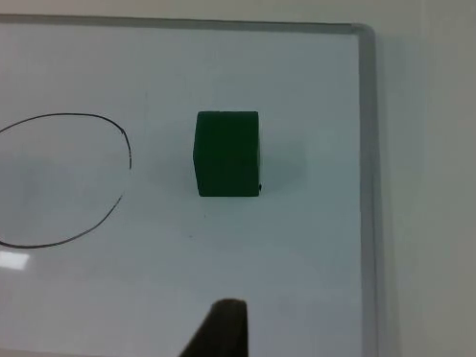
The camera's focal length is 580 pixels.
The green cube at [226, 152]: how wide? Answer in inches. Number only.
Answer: 1.9
